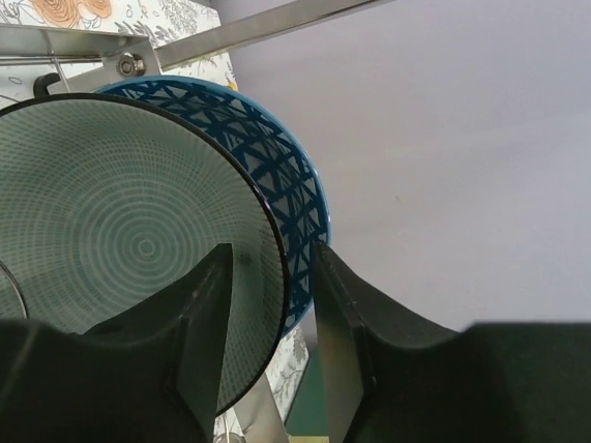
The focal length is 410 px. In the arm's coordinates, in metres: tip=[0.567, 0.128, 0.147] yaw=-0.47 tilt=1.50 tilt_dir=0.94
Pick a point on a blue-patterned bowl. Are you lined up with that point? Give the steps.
Blue-patterned bowl: at (256, 138)
Going straight down, the gripper lands at: (32, 292)
Offset right in the picture ≈ -0.020 m (measured in the arm's xy plane; from this camera angle, the point appears right of the landing spot)
Offset up in the picture ≈ 0.037 m
Picture right, in the arm's axes = (cos(yaw), sin(yaw)) = (cos(-0.47), sin(-0.47)) = (0.892, -0.453)
Picture up, in the arm's axes = (-sin(yaw), cos(yaw)) = (0.453, 0.892)
Move = offset right · picture right + offset up · picture up = -0.020 · (0.892, -0.453) + 0.037 · (0.453, 0.892) = (-0.001, 0.042) m
Target = tip + move = (0.567, 0.128) + (-0.001, 0.042) = (0.566, 0.170) m
Length of the move = √((-0.001)² + 0.042²) = 0.042 m
Lined up (within 0.02 m)? 0.042 ≥ 0.02, so no
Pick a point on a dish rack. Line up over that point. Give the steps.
Dish rack: at (124, 55)
Going straight down, the gripper lands at: (32, 292)
Offset right in the picture ≈ -0.040 m (measured in the arm's xy plane; from this camera angle, the point appears right of the landing spot)
Offset up in the picture ≈ 0.087 m
Picture right, in the arm's axes = (cos(yaw), sin(yaw)) = (cos(-0.47), sin(-0.47)) = (0.892, -0.453)
Picture up, in the arm's axes = (-sin(yaw), cos(yaw)) = (0.453, 0.892)
Move = offset right · picture right + offset up · picture up = -0.040 · (0.892, -0.453) + 0.087 · (0.453, 0.892) = (0.004, 0.096) m
Target = tip + move = (0.567, 0.128) + (0.004, 0.096) = (0.571, 0.224) m
Length of the move = √(0.004² + 0.096²) = 0.096 m
Lined up before the move (within 0.02 m)? 0.096 ≥ 0.02, so no
